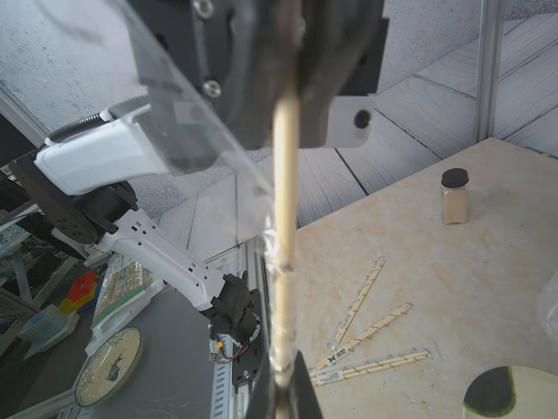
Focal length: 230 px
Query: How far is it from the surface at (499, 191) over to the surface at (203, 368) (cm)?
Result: 71.7 cm
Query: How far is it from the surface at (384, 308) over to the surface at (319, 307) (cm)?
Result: 12.5 cm
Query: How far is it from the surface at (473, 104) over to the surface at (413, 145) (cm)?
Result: 16.9 cm
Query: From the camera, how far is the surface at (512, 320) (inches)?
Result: 12.9 in
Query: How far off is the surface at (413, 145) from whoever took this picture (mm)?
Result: 657 mm
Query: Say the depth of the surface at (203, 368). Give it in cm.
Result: 48.1 cm
